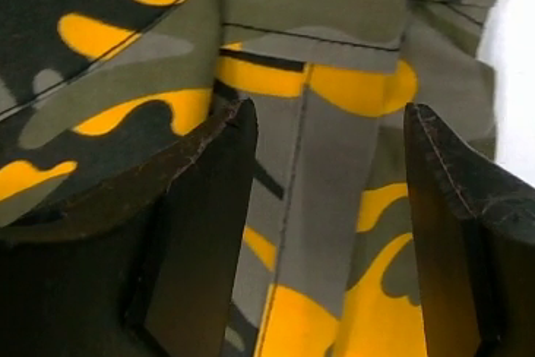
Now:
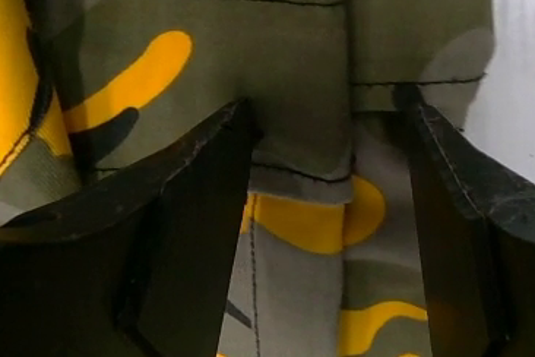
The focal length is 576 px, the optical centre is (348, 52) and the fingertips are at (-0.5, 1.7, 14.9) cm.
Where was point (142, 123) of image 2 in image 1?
out of view
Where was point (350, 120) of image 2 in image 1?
out of view
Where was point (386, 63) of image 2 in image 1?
out of view
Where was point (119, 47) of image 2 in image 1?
out of view
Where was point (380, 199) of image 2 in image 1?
[414, 81]
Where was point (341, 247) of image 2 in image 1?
[380, 113]
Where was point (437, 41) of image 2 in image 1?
out of view
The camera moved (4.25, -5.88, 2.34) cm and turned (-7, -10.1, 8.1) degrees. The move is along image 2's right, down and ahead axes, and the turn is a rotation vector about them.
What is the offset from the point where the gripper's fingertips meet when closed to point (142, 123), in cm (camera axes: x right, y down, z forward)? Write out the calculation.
Same point in image 1: out of view, so can't triangulate
Depth by eye ≈ 15.3 cm
Right of the camera = (x − centre x) × depth / focal length = (142 − 348) × 15.3 / 576 = -5.5 cm
Down from the camera = (y − centre y) × depth / focal length = (123 − 52) × 15.3 / 576 = 1.9 cm
From the fingertips = (right, down, depth) − fingertips = (-5.5, 1.9, 15.3) − (-0.5, 1.7, 14.9) = (-5.0, 0.2, 0.4) cm
Would closing now pinch that exact spot? maybe
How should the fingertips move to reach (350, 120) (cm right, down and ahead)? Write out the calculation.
Same point in image 1: out of view, so can't triangulate
Depth by eye ≈ 14.5 cm
Right of the camera = (x − centre x) × depth / focal length = (350 − 348) × 14.5 / 576 = 0.1 cm
Down from the camera = (y − centre y) × depth / focal length = (120 − 52) × 14.5 / 576 = 1.7 cm
From the fingertips = (right, down, depth) − fingertips = (0.1, 1.7, 14.5) − (-0.5, 1.7, 14.9) = (0.6, 0.0, -0.4) cm
Would closing now pinch that exact spot? yes
